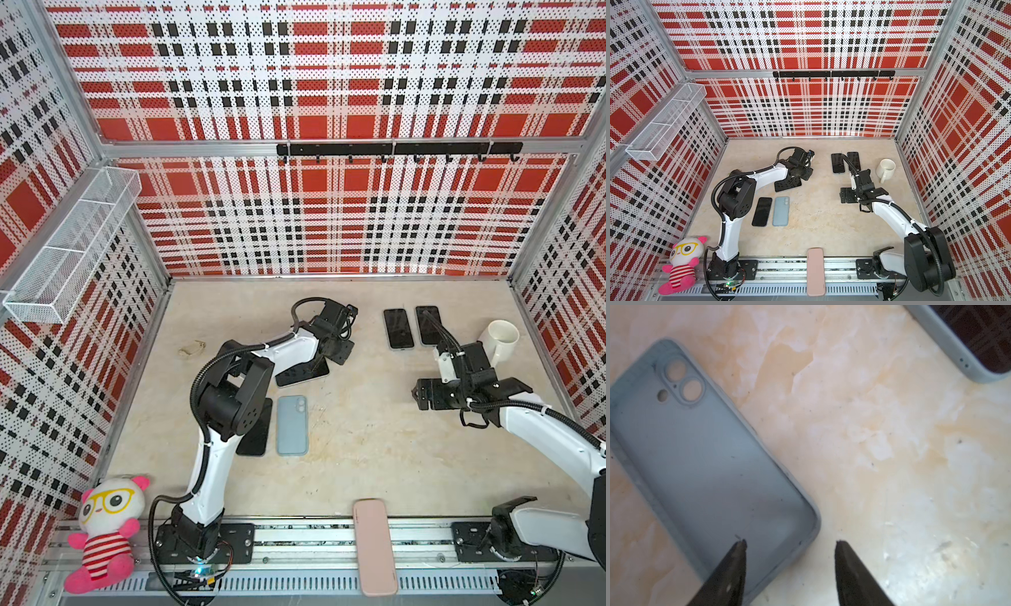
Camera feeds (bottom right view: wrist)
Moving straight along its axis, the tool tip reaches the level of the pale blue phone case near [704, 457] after 4.8 centimetres.
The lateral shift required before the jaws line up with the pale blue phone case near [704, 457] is 5.4 centimetres to the left.
